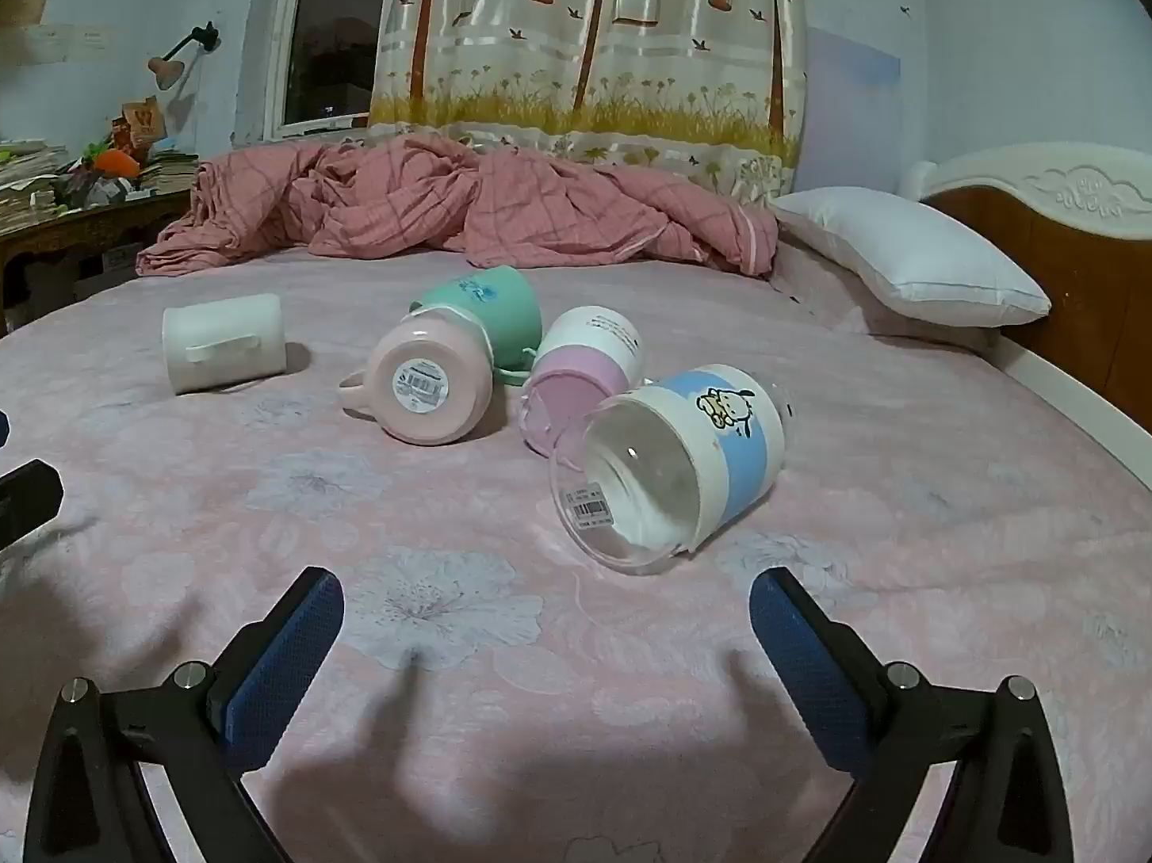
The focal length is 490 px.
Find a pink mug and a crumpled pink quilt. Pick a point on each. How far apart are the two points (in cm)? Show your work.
Pink mug: pixel (430, 386), depth ≈ 29.2 cm
Crumpled pink quilt: pixel (462, 208), depth ≈ 98.3 cm
Difference across the image ≈ 47.4 cm
Depth difference = 98.3 - 29.2 = 69.1 cm
Distance = √(difference across the image² + depth difference²) = √(47.4² + 69.1²) = 83.8 cm
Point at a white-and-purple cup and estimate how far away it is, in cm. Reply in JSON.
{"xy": [581, 378], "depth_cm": 27.3}
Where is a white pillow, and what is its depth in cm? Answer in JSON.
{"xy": [914, 263], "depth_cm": 56.4}
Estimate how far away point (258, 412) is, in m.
0.32
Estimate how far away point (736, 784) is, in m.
0.11
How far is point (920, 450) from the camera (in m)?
0.34
